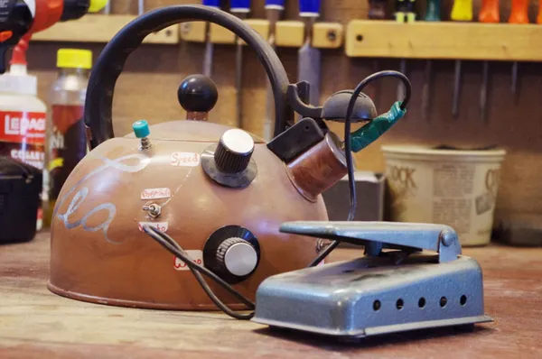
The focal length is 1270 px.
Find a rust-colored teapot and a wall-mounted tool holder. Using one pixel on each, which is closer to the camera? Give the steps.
Rust-colored teapot: pixel (192, 187), depth: about 92.4 cm
Wall-mounted tool holder: pixel (262, 28), depth: about 149.5 cm
Comparison: 92.4 < 149.5
Answer: rust-colored teapot
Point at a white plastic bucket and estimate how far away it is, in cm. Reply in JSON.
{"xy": [444, 188], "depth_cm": 141.0}
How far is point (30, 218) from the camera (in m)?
1.280
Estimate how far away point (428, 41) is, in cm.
146.9
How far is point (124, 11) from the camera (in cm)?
155.6
